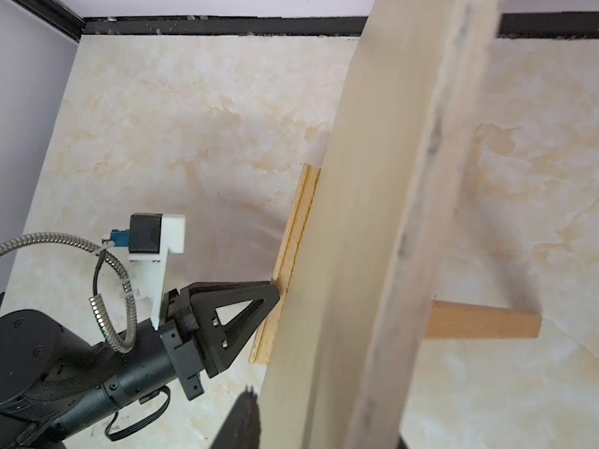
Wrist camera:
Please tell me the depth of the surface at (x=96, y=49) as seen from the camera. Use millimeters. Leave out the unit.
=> 600
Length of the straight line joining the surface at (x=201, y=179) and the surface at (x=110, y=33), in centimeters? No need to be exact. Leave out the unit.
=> 33
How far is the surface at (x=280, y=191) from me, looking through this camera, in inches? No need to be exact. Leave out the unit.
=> 17
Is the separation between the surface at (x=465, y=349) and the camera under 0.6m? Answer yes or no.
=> yes
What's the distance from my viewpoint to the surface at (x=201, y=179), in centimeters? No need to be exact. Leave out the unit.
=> 48
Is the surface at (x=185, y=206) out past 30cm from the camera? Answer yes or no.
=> yes
